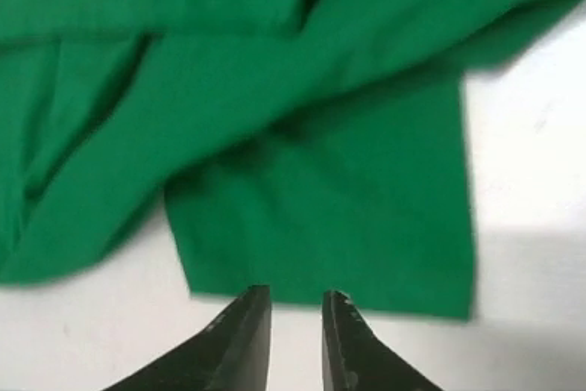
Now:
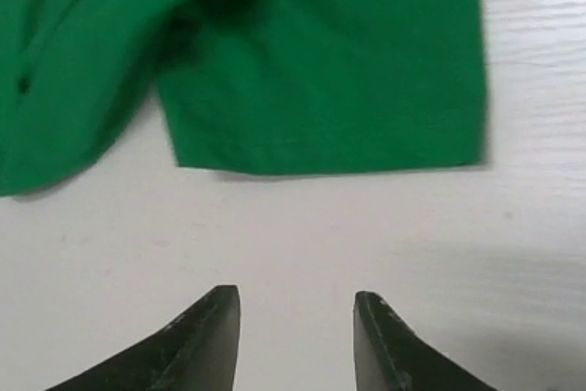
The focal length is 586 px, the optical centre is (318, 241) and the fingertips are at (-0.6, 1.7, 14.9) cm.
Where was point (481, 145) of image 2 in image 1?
[472, 303]
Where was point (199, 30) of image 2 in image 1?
[207, 167]
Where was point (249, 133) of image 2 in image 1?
[259, 269]
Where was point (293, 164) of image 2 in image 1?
[299, 297]
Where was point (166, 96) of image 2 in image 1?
[176, 223]
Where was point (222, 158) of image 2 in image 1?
[232, 287]
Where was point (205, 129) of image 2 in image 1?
[216, 260]
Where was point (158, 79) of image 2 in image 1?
[168, 206]
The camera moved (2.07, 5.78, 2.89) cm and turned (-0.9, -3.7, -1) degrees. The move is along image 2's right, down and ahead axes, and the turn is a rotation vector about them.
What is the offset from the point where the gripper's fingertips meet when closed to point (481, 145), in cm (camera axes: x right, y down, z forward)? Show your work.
Match in image 1: (472, 303)
Lens distortion: small
Without the rotation = (472, 303) rotated by (0.9, 3.7, 1) degrees = (512, 298)
Shift in y = 298 - 145 = 153 px
Pixels from centre = 298 - 241 = 57 px
Depth = (focal length * move down - pixels from centre * move ahead) / shift = (586 * 5.78 - 57 * 2.89) / 153 = (3387.08 - 164.73) / 153 = 3222.35 / 153 = 21.1 cm
Right of the camera = (x - centre x) * depth / focal length = (481 - 318) * 21.1 / 586 = 5.9 cm
Down from the camera = (y - centre y) * depth / focal length = (145 - 241) * 21.1 / 586 = -3.5 cm
From the fingertips = (right, down, depth) - fingertips = (5.9, -3.5, 21.1) - (-0.6, 1.7, 14.9) = (6.5, -5.2, 6.2) cm
Is that point where the fingertips would close? no
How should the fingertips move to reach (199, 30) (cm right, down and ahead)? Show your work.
Match in image 1: (207, 167)
Lens distortion: small
Without the rotation = (207, 167) rotated by (0.9, 3.7, 1) degrees = (247, 157)
Shift in y = 157 - 30 = 127 px
Pixels from centre = 157 - 241 = -84 px
Depth = (focal length * move down - pixels from centre * move ahead) / shift = (586 * 5.78 - (-84) * 2.89) / 127 = (3387.08 - (-242.76)) / 127 = 3629.84 / 127 = 28.6 cm
Right of the camera = (x - centre x) * depth / focal length = (199 - 318) * 28.6 / 586 = -5.8 cm
Down from the camera = (y - centre y) * depth / focal length = (30 - 241) * 28.6 / 586 = -10.3 cm
From the fingertips = (right, down, depth) - fingertips = (-5.8, -10.3, 28.6) - (-0.6, 1.7, 14.9) = (-5.2, -12.0, 13.7) cm
Is that point where the fingertips would close? no
